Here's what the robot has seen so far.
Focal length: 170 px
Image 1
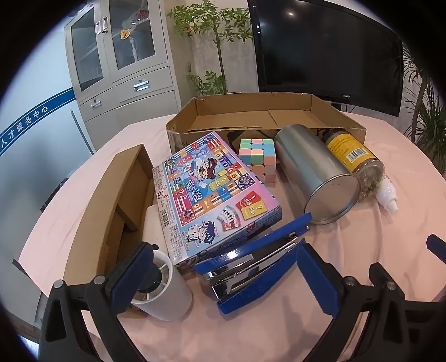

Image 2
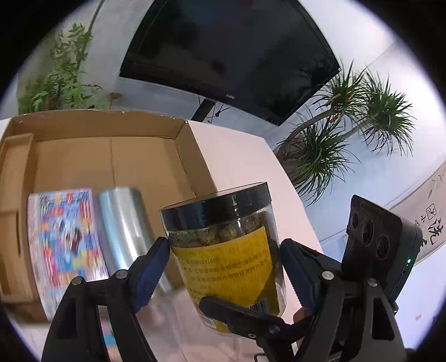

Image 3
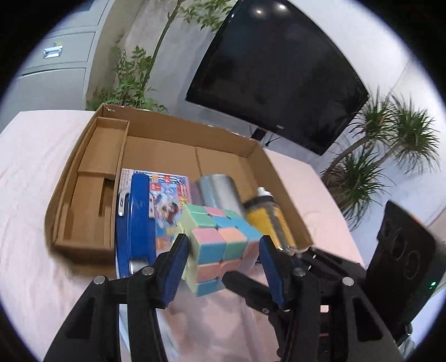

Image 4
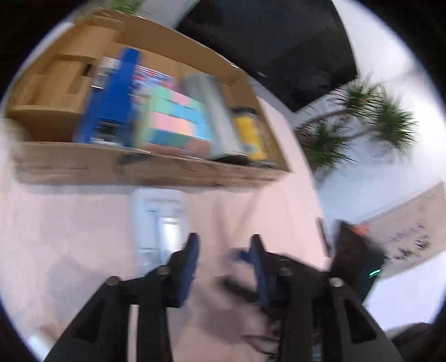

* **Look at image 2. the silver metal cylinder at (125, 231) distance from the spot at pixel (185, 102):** 0.982 m
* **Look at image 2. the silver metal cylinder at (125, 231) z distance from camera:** 0.206 m
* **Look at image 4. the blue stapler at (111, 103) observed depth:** 0.115 m
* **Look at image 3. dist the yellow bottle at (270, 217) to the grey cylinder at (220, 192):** 0.096 m
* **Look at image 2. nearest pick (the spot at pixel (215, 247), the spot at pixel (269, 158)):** The spot at pixel (215, 247)
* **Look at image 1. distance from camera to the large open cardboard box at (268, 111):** 0.533 m
